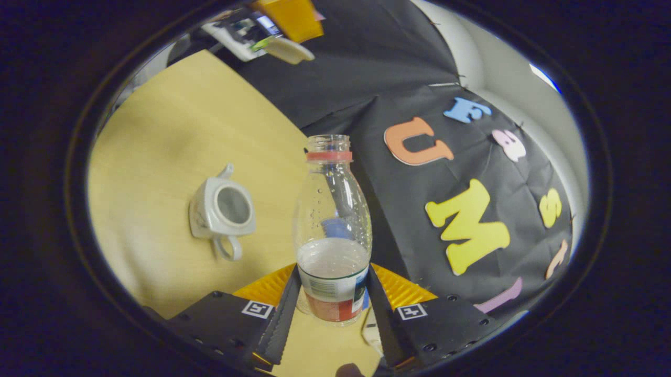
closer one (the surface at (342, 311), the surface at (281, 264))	The surface at (342, 311)
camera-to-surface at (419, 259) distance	0.554m
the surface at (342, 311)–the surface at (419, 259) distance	0.550m
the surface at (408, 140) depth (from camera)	0.638m
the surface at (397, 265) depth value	0.586m
